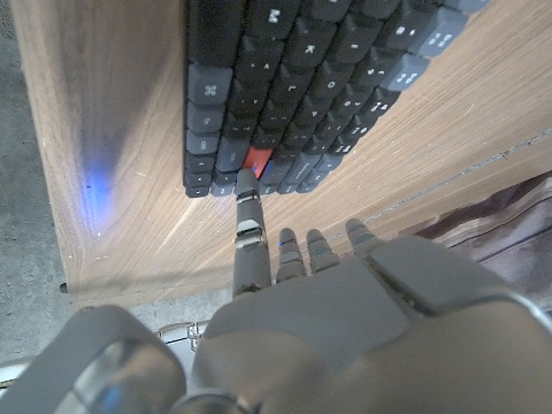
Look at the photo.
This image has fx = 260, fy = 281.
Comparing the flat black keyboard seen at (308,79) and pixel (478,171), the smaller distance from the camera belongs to the flat black keyboard seen at (308,79).
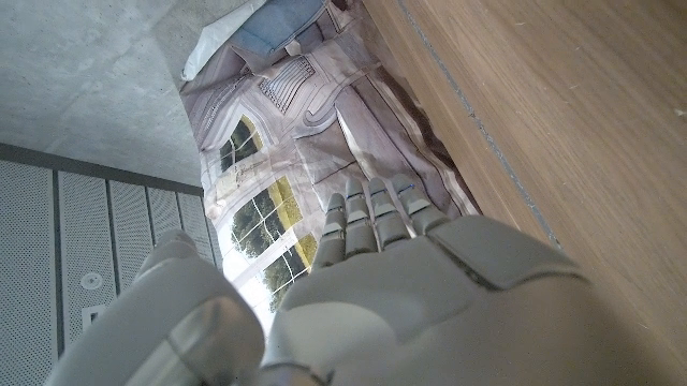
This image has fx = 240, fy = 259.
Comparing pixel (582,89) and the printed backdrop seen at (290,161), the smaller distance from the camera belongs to pixel (582,89).
